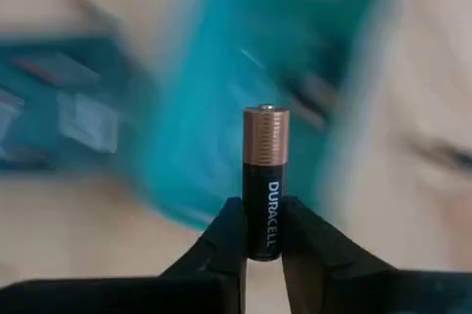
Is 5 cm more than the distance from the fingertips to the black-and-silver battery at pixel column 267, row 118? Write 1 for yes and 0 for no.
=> 1
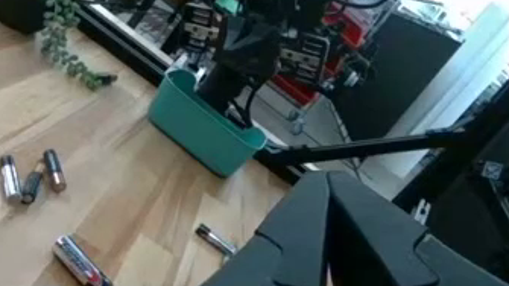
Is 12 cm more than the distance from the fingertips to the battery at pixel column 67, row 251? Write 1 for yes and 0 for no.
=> 0
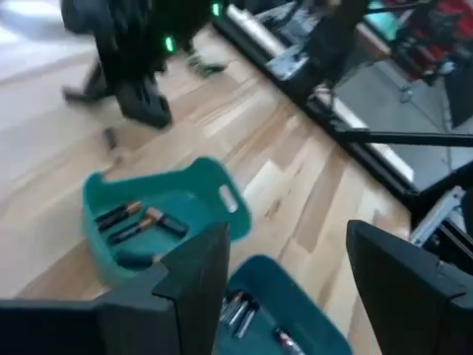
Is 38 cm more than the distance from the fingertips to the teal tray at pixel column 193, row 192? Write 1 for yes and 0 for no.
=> 1
